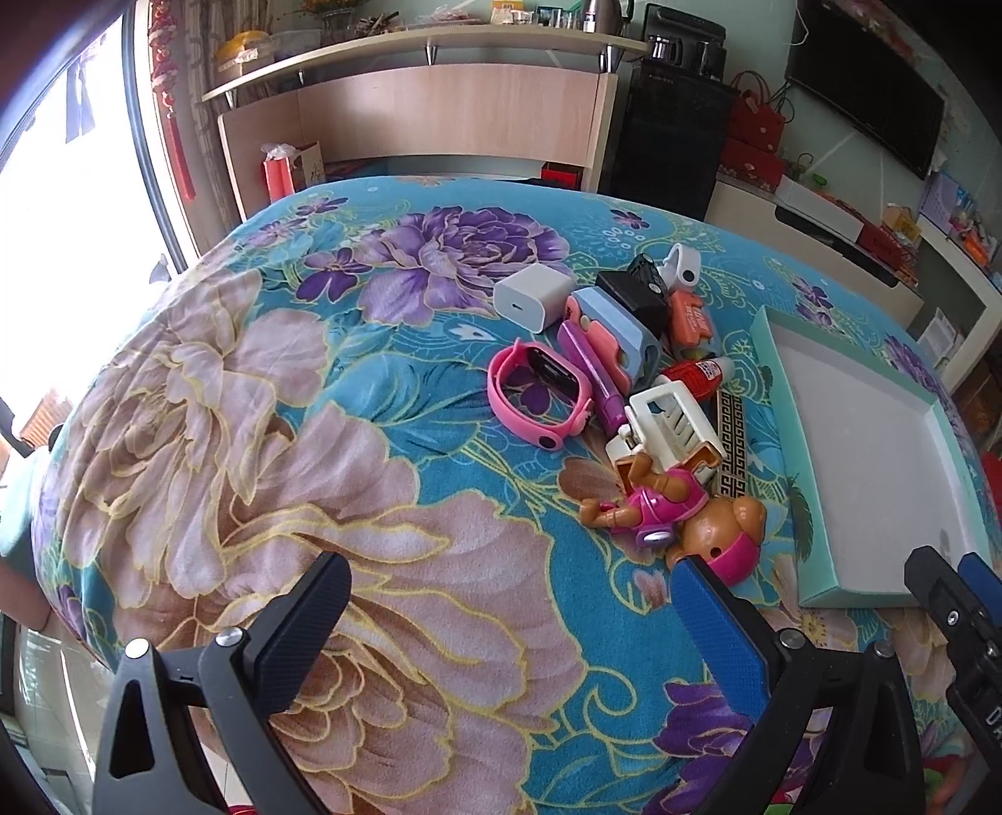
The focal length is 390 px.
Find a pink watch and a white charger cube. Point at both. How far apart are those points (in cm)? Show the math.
Pink watch: pixel (544, 360), depth ≈ 20.7 cm
White charger cube: pixel (530, 298), depth ≈ 22.9 cm
Offset across the image ≈ 4.6 cm
Depth offset = 22.9 - 20.7 = 2.2 cm
Distance = √(offset across the image² + depth offset²) = √(4.6² + 2.2²) = 5.1 cm
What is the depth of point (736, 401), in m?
0.207
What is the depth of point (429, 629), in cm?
13.9
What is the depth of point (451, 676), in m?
0.129
